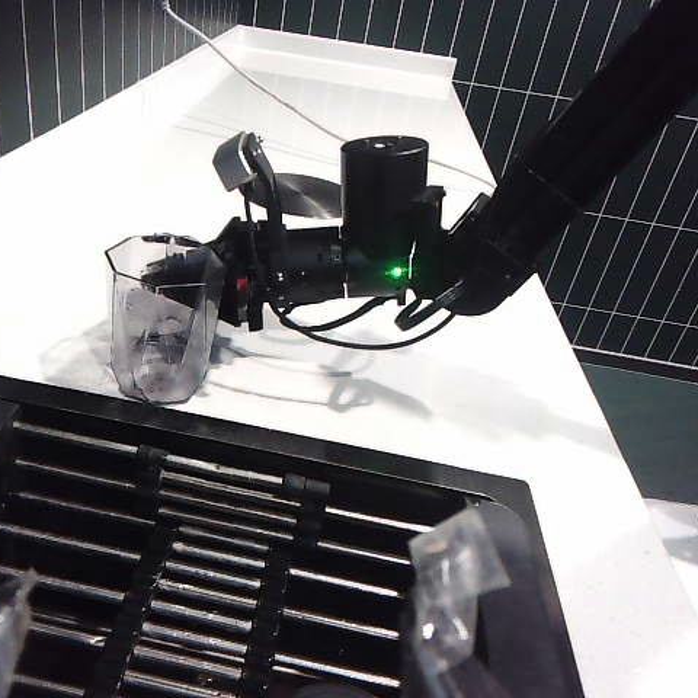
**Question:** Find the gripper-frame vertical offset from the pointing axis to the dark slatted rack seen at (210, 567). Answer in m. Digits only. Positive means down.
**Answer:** 0.257

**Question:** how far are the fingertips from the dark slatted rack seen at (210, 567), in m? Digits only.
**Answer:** 0.358

